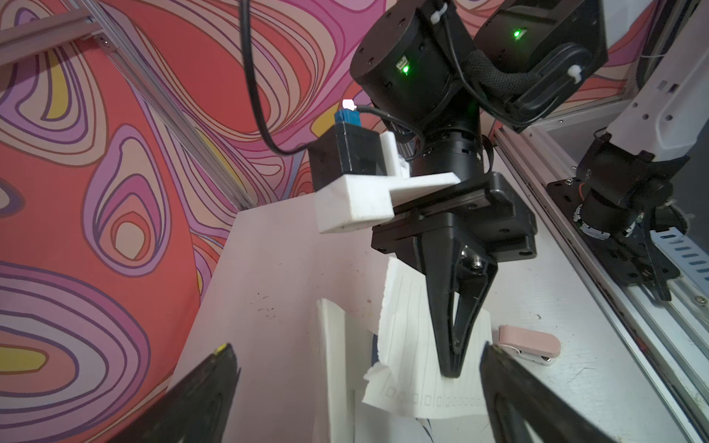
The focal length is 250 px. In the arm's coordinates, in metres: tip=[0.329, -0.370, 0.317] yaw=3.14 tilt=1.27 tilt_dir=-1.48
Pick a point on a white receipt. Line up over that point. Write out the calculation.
White receipt: pixel (418, 364)
Going straight down, the gripper lands at: (375, 380)
Gap right in the picture ≈ 0.019 m
Gap up in the picture ≈ 0.010 m
Picture right, in the arm's axes = (cos(yaw), sin(yaw)) = (cos(3.14), sin(3.14)) = (-1.000, 0.002)
Picture up, in the arm's axes = (-sin(yaw), cos(yaw)) = (-0.002, -1.000)
Move = gap right × picture right + gap up × picture up = 0.019 × (-1.000, 0.002) + 0.010 × (-0.002, -1.000) = (-0.019, -0.010) m
Goal = tip + move = (0.329, -0.370) + (-0.019, -0.010) = (0.310, -0.380) m
Distance to move = √((-0.019)² + (-0.010)²) = 0.021 m
Already lined up (within 0.02 m)? 0.021 ≥ 0.02, so no
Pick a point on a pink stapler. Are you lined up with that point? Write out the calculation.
Pink stapler: pixel (527, 346)
Going straight down, the gripper lands at: (375, 380)
Gap right in the picture ≈ 0.141 m
Gap up in the picture ≈ 0.080 m
Picture right, in the arm's axes = (cos(yaw), sin(yaw)) = (cos(3.14), sin(3.14)) = (-1.000, 0.002)
Picture up, in the arm's axes = (-sin(yaw), cos(yaw)) = (-0.002, -1.000)
Move = gap right × picture right + gap up × picture up = 0.141 × (-1.000, 0.002) + 0.080 × (-0.002, -1.000) = (-0.141, -0.080) m
Goal = tip + move = (0.329, -0.370) + (-0.141, -0.080) = (0.188, -0.450) m
Distance to move = √((-0.141)² + (-0.080)²) = 0.162 m
Lined up (within 0.02 m)? 0.162 ≥ 0.02, so no
